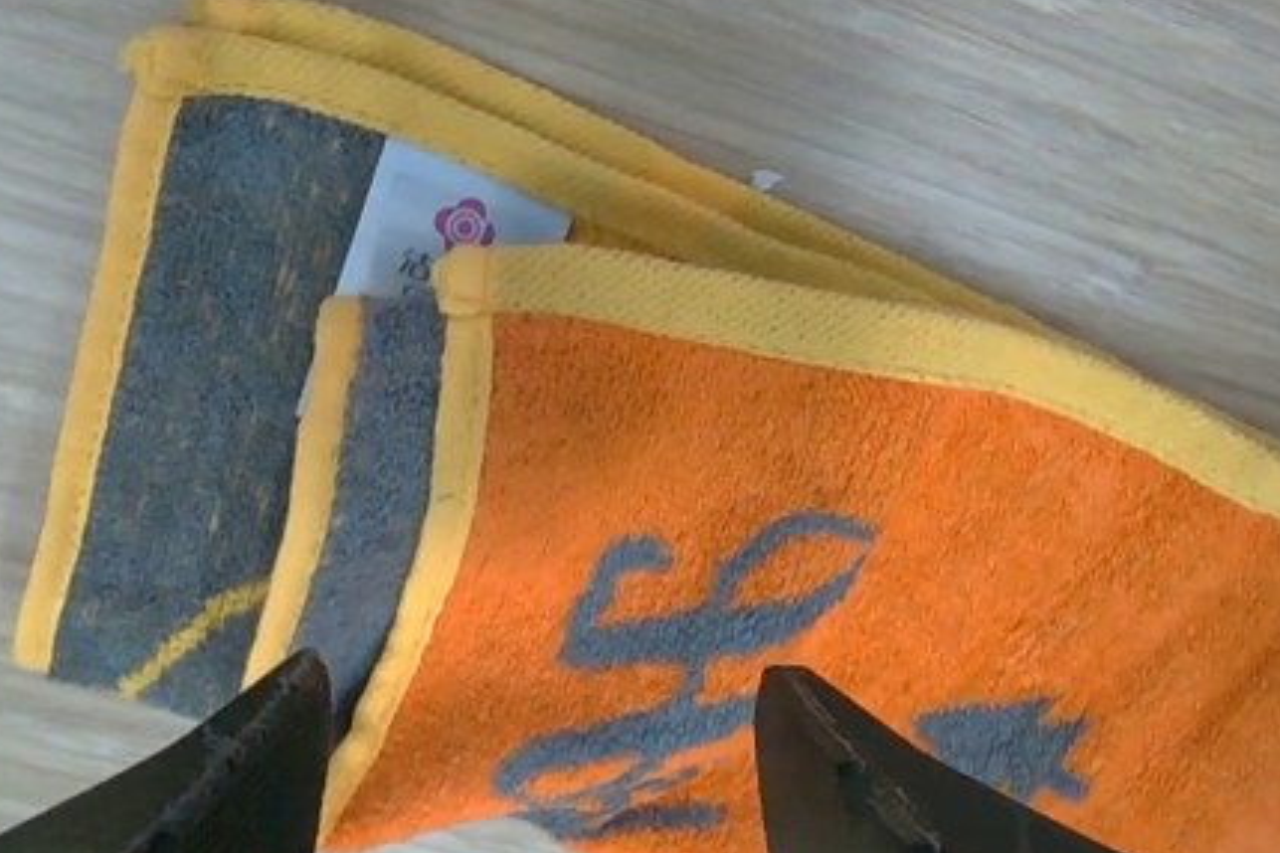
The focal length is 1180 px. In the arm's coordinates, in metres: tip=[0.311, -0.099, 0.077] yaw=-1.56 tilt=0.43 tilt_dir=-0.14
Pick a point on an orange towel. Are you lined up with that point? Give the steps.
Orange towel: pixel (705, 475)
Where the gripper would land: (537, 538)
Offset right in the image ~ 0.027 m
Offset up in the image ~ 0.009 m
Image right, in the arm's axes = (cos(yaw), sin(yaw)) = (cos(-1.56), sin(-1.56)) = (0.011, -1.000)
Image up, in the arm's axes = (-sin(yaw), cos(yaw)) = (1.000, 0.011)
Move = offset right * image right + offset up * image up = 0.027 * (0.011, -1.000) + 0.009 * (1.000, 0.011) = (0.009, -0.027) m
Target = tip + move = (0.311, -0.099) + (0.009, -0.027) = (0.320, -0.126) m
Distance to move = sqrt(0.009**2 + (-0.027)**2) = 0.028 m
Lined up (within 0.02 m)? 0.028 >= 0.02, so no
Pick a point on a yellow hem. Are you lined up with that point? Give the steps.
Yellow hem: pixel (153, 114)
Where the gripper would land: (537, 538)
Offset right in the image ~ -0.054 m
Offset up in the image ~ 0.063 m
Image right, in the arm's axes = (cos(yaw), sin(yaw)) = (cos(-1.56), sin(-1.56)) = (0.011, -1.000)
Image up, in the arm's axes = (-sin(yaw), cos(yaw)) = (1.000, 0.011)
Move = offset right * image right + offset up * image up = -0.054 * (0.011, -1.000) + 0.063 * (1.000, 0.011) = (0.062, 0.055) m
Target = tip + move = (0.311, -0.099) + (0.062, 0.055) = (0.373, -0.044) m
Distance to move = sqrt(0.062**2 + 0.055**2) = 0.083 m
Lined up (within 0.02 m)? 0.083 >= 0.02, so no
